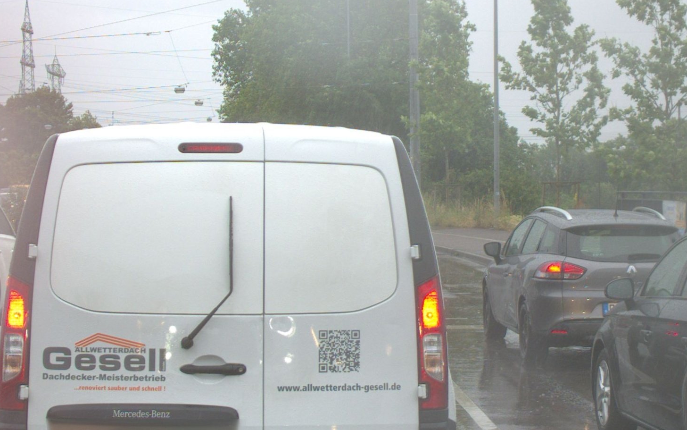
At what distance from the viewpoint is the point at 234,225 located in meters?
5.77

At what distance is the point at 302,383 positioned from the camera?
5.75m

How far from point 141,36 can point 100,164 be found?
1.60 ft

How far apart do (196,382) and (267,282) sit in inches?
17.2

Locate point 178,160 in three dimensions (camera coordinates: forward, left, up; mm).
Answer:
(5824, 594, 195)

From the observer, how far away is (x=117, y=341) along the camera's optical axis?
18.9ft

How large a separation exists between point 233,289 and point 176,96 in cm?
72

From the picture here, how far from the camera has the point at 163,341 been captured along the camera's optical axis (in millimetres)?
5756

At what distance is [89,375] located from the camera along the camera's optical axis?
571cm

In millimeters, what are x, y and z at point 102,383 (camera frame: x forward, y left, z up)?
(5757, 860, -598)

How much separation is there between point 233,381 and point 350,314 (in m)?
0.48

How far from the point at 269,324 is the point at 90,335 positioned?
0.64 m

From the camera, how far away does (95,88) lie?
5754 millimetres

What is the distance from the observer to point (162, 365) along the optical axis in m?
5.74

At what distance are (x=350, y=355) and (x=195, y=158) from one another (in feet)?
2.95

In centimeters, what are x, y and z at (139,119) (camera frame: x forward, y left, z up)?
(578, 73, 34)

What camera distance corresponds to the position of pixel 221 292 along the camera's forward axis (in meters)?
5.76

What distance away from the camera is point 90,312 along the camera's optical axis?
5.77m
